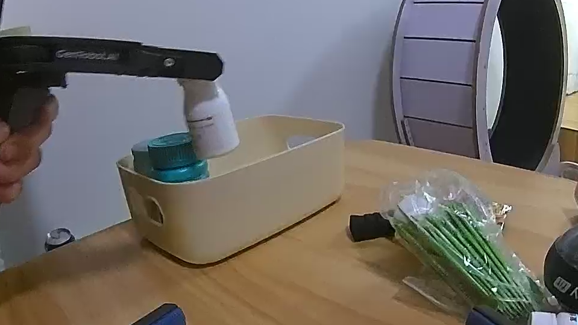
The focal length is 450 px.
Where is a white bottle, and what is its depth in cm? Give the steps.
Position in the image: (210, 120)
Edge pixels: (185, 121), (230, 108)
Size in pixels = √((230 - 185)² + (121 - 108)²) = 47 px
Actual size ≈ 3.2 cm
Distance from the camera = focal length × actual size / size in pixels = 450 × 3.2 / 47 = 30.6 cm
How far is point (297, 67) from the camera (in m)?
1.15
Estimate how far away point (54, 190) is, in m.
0.81
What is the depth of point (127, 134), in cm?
89.3
